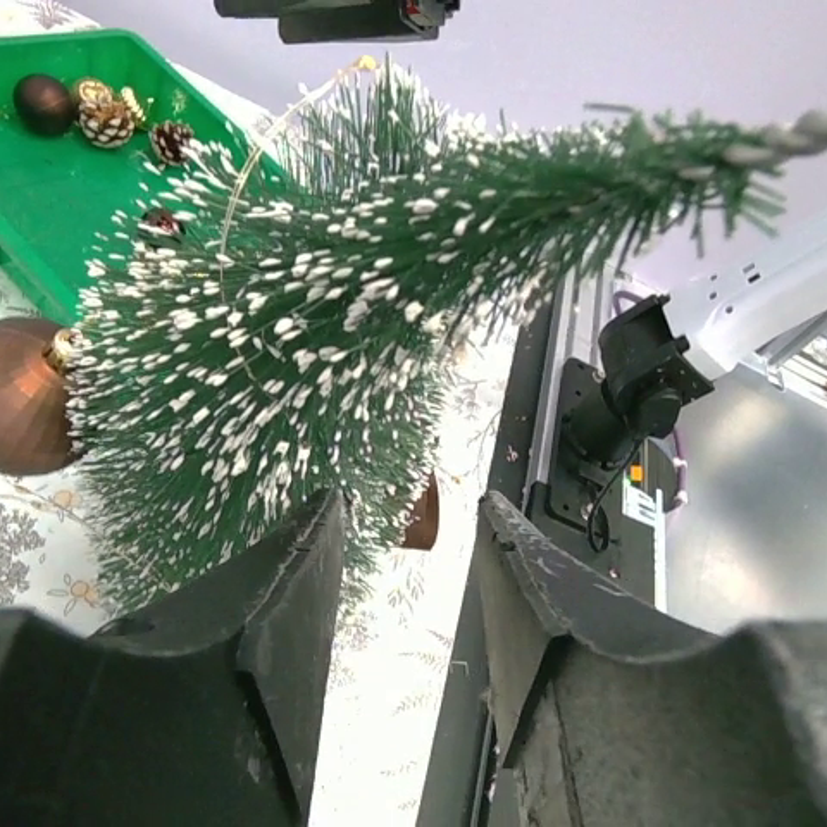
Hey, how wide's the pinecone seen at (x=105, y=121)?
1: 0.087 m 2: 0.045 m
2
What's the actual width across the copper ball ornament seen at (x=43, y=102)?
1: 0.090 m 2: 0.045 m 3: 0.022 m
2
